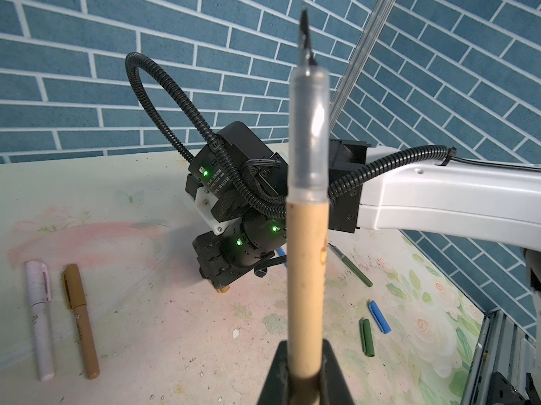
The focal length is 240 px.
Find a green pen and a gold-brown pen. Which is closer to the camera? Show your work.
Green pen: pixel (343, 257), depth ≈ 52.6 cm
Gold-brown pen: pixel (74, 292), depth ≈ 29.1 cm
Depths: 29.1 < 52.6
Closer to the camera: gold-brown pen
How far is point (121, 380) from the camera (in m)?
0.26
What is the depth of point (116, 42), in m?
0.36
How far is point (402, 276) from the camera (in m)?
0.57
